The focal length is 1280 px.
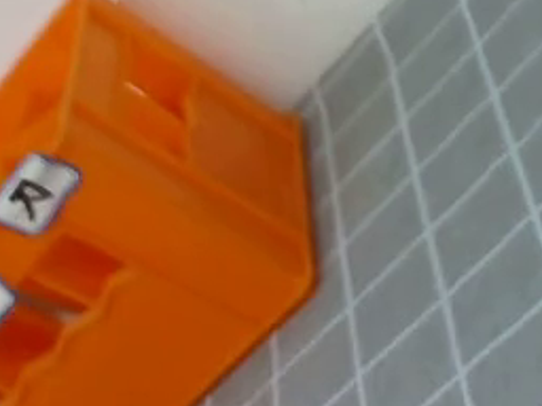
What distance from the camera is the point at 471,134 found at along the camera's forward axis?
1.648 ft

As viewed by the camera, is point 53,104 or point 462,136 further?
point 53,104

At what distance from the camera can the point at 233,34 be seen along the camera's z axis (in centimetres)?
62.8

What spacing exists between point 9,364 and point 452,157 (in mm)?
208

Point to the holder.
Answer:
[92,271]

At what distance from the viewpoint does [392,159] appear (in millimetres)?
542

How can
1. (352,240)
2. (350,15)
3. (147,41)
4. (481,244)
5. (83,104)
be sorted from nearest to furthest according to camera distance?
(481,244) < (83,104) < (352,240) < (147,41) < (350,15)

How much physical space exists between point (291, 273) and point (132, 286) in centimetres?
6.5

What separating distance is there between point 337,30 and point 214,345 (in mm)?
173

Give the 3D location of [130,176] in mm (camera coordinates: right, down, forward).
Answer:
(-54, -10, 500)

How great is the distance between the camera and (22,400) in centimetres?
57.0

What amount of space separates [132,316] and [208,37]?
15.7cm

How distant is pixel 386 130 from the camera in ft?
1.831

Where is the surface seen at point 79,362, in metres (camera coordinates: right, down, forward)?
(-0.080, 0.067, 0.557)

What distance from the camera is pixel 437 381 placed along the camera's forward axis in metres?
0.447

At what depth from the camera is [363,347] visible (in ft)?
1.624

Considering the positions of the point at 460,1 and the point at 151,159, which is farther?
the point at 460,1

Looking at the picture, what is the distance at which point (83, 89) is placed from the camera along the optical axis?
512 mm
